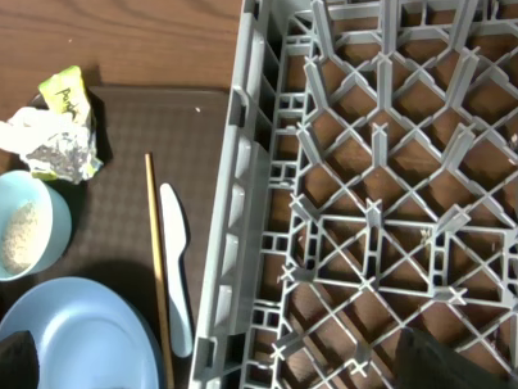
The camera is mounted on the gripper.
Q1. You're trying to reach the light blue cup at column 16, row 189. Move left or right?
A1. Left.

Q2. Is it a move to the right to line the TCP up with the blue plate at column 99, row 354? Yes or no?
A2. No.

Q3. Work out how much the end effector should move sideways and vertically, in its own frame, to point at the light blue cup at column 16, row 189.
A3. Left by 9.2 in; down by 4.0 in.

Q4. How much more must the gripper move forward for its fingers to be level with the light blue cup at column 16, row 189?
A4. About 14.5 in.

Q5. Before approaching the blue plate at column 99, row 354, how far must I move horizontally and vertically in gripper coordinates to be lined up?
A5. Left by 4.9 in; down by 9.5 in.

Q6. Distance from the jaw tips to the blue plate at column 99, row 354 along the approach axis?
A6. About 10.1 in.

